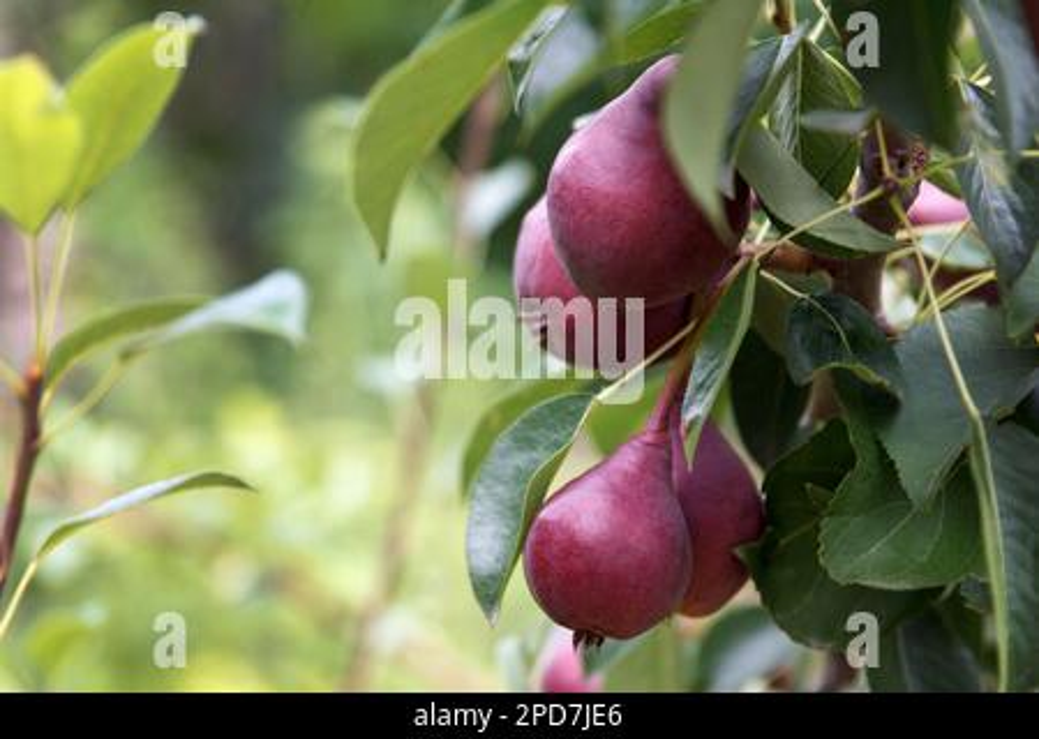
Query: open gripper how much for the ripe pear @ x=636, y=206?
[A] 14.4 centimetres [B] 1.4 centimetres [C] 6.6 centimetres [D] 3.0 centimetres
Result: [C]
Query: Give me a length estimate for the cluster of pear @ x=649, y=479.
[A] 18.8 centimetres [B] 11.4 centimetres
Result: [A]
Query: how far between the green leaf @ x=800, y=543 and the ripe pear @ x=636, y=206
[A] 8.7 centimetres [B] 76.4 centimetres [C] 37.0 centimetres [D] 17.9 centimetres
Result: [D]
